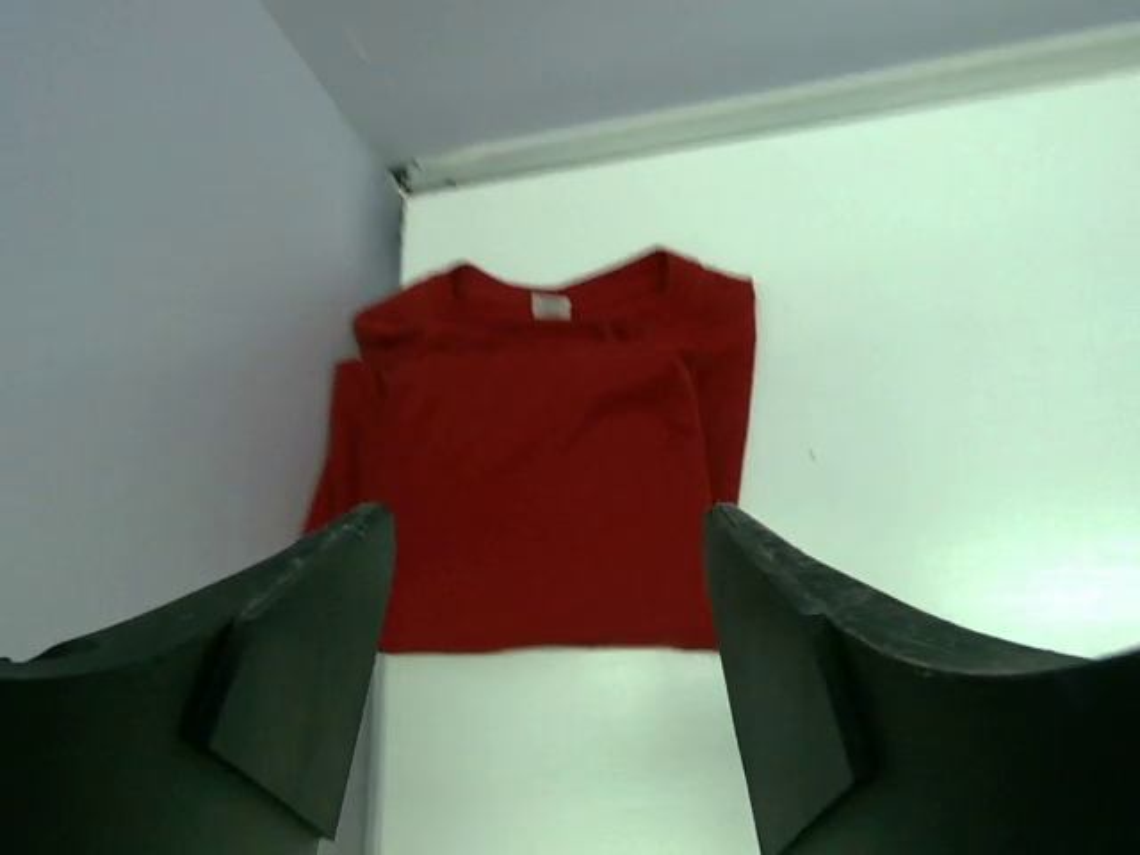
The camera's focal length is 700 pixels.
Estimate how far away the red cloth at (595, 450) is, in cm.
45.4
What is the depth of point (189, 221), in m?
0.358
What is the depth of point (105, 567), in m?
0.296
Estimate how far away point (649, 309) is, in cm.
47.4
